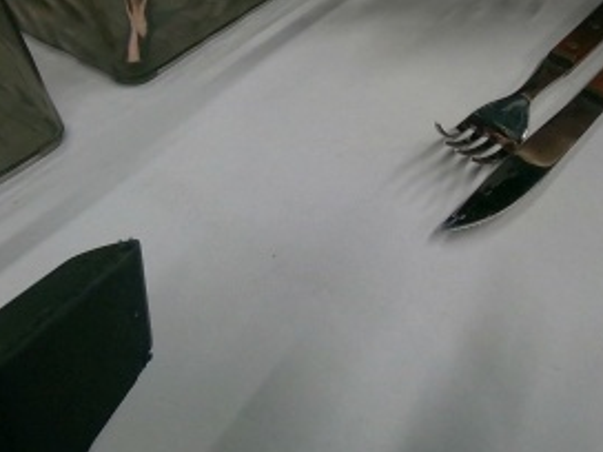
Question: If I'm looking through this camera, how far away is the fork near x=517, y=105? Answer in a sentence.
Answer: From where the picture was taken, the fork near x=517, y=105 is about 0.197m away.

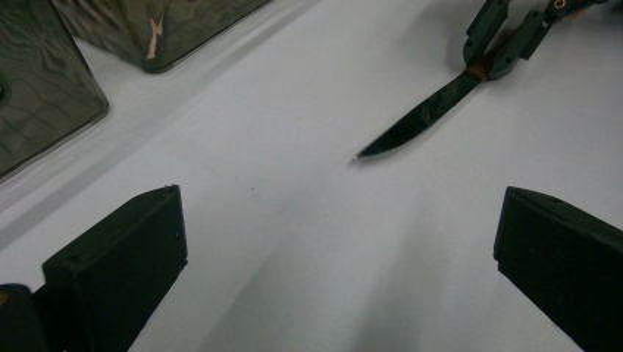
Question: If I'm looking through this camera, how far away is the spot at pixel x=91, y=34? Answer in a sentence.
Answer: From where the picture was taken, the spot at pixel x=91, y=34 is about 0.199m away.

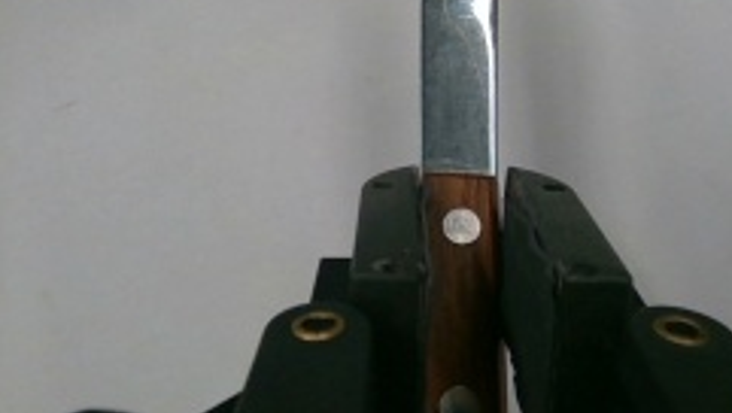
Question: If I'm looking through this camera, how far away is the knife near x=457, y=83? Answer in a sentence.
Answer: From where the picture was taken, the knife near x=457, y=83 is about 0.094m away.

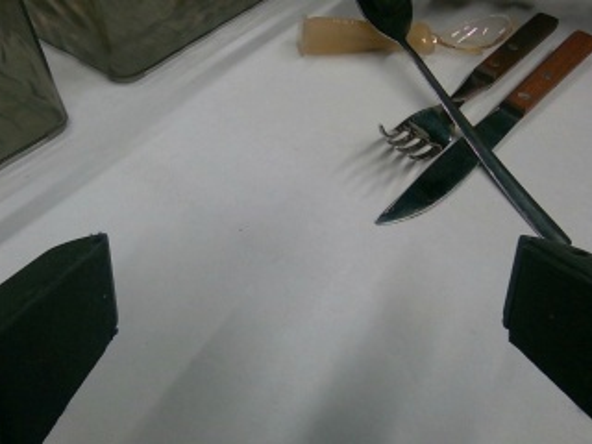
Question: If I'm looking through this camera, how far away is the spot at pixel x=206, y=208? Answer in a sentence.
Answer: From where the picture was taken, the spot at pixel x=206, y=208 is about 0.159m away.

